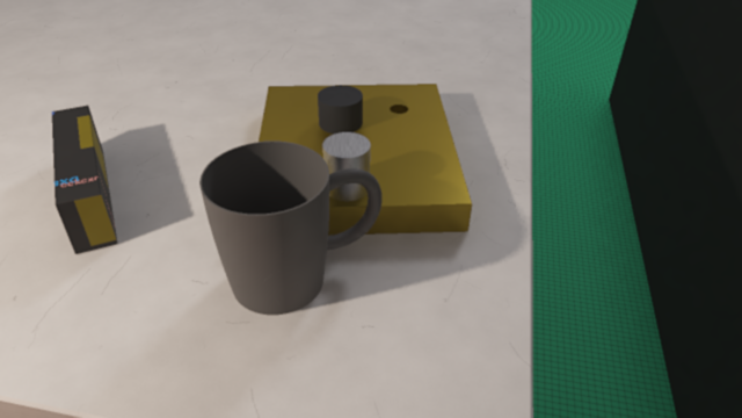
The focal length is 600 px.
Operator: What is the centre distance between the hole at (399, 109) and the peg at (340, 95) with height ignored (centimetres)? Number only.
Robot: 6
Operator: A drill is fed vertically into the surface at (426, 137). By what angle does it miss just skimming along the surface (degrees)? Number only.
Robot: 90
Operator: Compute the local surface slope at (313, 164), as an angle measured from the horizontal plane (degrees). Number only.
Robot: 89
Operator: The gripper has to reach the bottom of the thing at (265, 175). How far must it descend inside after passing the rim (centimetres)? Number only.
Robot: 9
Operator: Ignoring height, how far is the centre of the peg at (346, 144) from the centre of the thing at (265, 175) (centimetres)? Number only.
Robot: 9
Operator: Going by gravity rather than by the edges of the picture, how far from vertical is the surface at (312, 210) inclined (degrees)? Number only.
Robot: 1
